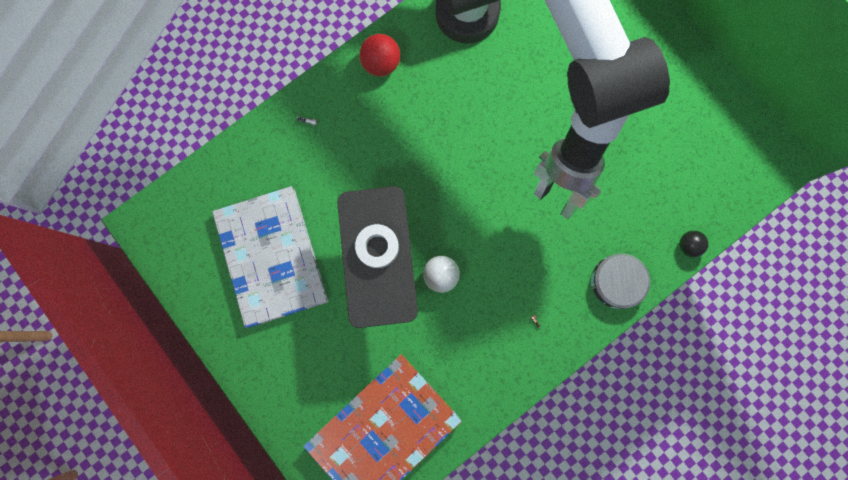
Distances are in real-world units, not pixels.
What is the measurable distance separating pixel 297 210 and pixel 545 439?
104.4 cm

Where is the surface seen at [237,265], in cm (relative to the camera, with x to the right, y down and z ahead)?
(-29.3, 4.0, 99.7)

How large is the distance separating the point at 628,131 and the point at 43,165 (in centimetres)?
161.3

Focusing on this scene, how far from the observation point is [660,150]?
3.425 ft

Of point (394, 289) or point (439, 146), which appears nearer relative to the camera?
point (394, 289)

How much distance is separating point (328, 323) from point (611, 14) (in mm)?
604

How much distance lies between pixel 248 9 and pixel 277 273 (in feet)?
3.896

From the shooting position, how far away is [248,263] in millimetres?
997

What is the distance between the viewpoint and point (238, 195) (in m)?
1.035

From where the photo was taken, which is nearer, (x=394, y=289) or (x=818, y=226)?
(x=394, y=289)

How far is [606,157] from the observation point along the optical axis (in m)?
1.043

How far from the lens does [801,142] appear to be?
104.5cm

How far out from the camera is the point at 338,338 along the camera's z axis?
100.1 cm

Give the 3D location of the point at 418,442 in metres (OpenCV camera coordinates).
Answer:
(-0.008, 0.303, 0.949)

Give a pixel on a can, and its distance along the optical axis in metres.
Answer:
[620, 281], 0.978 metres

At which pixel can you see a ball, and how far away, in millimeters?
(693, 243), 980 millimeters

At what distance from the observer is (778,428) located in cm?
170.0

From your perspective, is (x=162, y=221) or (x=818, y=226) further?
(x=818, y=226)

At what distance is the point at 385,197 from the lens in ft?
2.975
